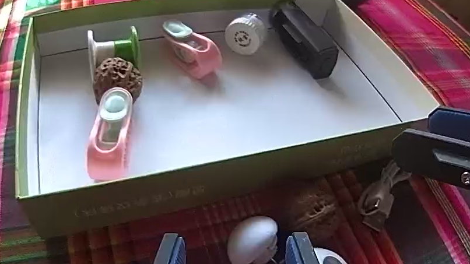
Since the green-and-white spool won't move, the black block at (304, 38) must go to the left in the image to meet it.
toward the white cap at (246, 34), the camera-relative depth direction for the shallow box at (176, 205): farther
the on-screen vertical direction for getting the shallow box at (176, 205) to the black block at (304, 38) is up
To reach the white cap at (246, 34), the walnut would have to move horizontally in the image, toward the right.
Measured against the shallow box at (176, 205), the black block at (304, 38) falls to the right in the image.
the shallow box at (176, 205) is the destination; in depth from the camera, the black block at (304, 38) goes closer
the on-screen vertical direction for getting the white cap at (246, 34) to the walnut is down
